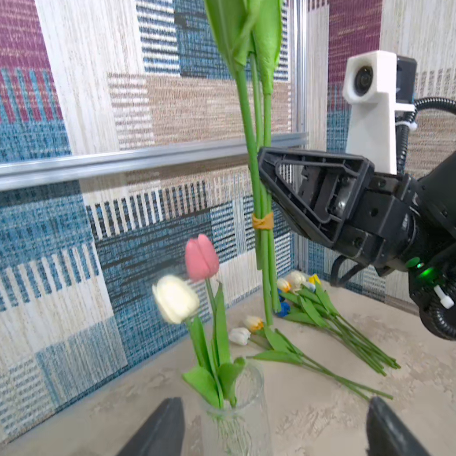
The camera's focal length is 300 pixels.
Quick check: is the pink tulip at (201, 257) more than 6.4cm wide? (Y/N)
N
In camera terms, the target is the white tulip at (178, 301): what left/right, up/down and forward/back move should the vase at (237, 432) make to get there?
left: 5.3cm / up: 11.6cm / back: 0.6cm
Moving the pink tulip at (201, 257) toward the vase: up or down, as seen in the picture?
down
